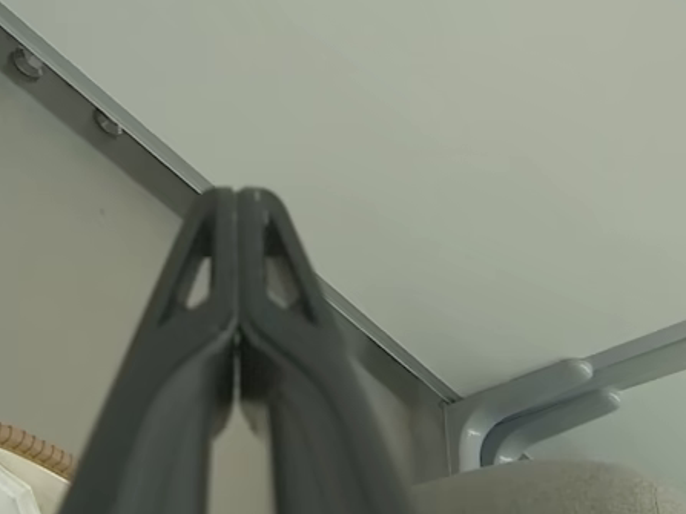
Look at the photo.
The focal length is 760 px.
Query: Need depth of the surface at (382, 233) from the camera. Measure in cm.
Result: ~79.8 centimetres
Query: What is the range offset of the surface at (682, 309) behind the surface at (525, 82) (cm)?
Result: ~20.0 centimetres
Query: Along the optical axis, what's the offset from the surface at (310, 146) to the surface at (631, 332) (cm)?
Result: ~17.5 centimetres
Query: For the log: distance between the surface at (474, 510) and the surface at (382, 233) (cm)?
Result: ~27.5 centimetres
Query: Depth to the surface at (474, 510), please. Measure in cm.
Result: ~66.9 centimetres
